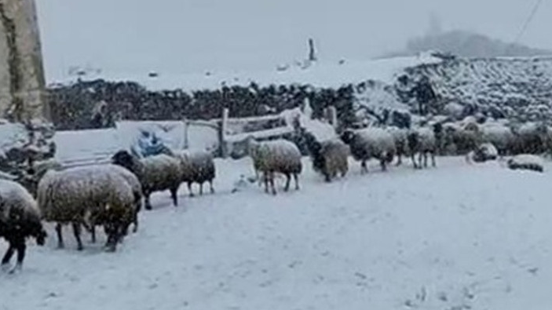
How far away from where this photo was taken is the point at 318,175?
17.5 metres

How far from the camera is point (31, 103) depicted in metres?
12.7

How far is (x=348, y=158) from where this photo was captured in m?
17.9

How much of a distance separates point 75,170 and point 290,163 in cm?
566

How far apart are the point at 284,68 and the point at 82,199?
1900 cm

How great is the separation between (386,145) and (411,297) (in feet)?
36.0

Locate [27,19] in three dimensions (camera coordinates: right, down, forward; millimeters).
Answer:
(-3832, -2100, 12667)

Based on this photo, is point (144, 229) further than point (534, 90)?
No

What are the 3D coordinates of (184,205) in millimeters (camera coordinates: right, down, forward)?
(-1561, 871, 13805)

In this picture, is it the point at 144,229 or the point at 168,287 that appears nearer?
the point at 168,287

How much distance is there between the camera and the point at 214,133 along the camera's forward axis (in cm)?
2270

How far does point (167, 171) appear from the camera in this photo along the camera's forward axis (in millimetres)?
13853

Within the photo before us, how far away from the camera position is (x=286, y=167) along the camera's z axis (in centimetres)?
1522

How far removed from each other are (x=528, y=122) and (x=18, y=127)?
20393 mm

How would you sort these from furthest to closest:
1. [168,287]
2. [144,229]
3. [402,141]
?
[402,141] → [144,229] → [168,287]

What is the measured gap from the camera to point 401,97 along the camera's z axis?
1018 inches

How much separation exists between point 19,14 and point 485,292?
8465mm

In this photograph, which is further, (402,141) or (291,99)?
(291,99)

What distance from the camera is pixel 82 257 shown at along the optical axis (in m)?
9.61

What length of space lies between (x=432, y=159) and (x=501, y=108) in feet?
33.5

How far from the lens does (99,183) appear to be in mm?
10140

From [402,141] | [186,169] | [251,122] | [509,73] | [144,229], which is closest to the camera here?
[144,229]

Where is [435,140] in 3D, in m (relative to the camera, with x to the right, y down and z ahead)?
(4.15, -0.39, 20.26)
